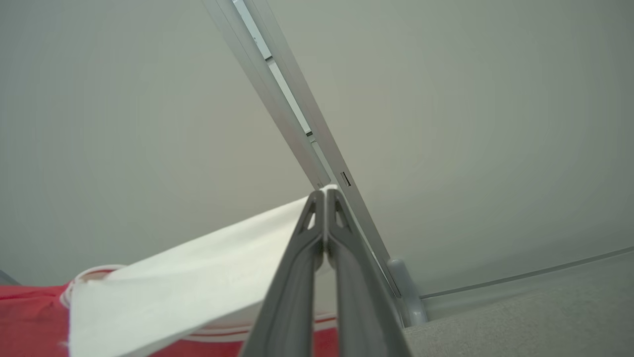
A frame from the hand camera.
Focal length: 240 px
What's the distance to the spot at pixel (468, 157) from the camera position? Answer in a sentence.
The depth of the spot at pixel (468, 157) is 18.6 in.
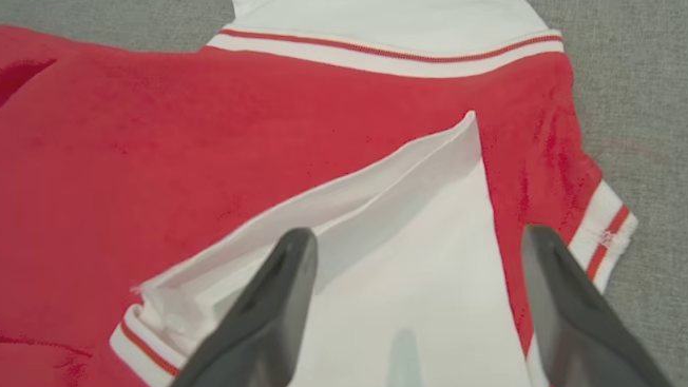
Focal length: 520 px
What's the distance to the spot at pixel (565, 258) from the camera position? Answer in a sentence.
The depth of the spot at pixel (565, 258) is 3.5 in.
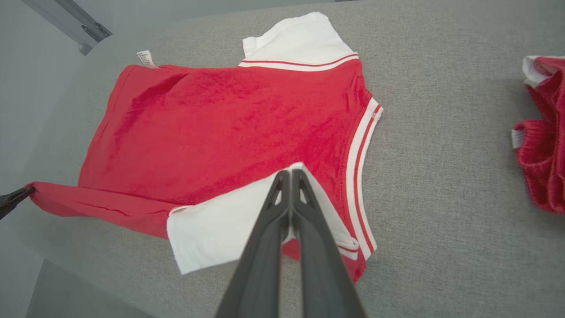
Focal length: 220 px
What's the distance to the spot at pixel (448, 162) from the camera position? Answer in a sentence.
The depth of the spot at pixel (448, 162) is 8.3 in.
